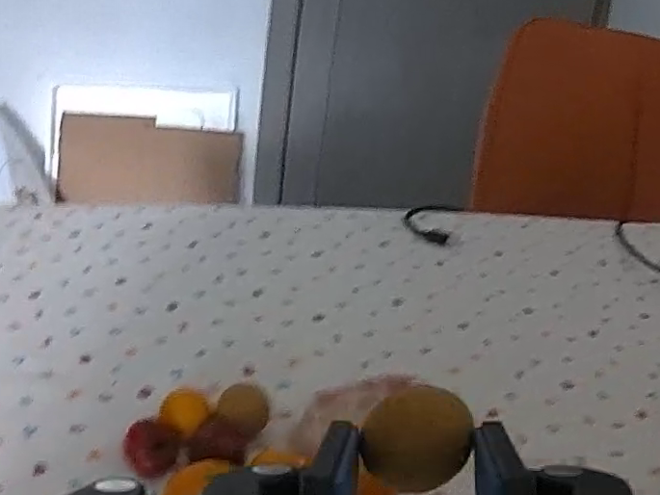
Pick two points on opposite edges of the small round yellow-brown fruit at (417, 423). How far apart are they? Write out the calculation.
Physical size ~ 2.2 cm
Opposite edges: (417, 386), (417, 492)
Apparent size = 492 - 386 = 106 px
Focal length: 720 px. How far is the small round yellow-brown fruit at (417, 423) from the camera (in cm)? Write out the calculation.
Distance = focal length * physical size / apparent size = 720 * 2.2 / 106 = 14.9 cm
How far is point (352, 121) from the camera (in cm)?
177.4
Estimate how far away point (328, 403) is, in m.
0.331
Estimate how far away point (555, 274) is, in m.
0.538
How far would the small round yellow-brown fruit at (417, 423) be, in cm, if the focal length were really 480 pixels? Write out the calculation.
Distance = focal length * physical size / apparent size = 480 * 2.2 / 106 = 10.0 cm
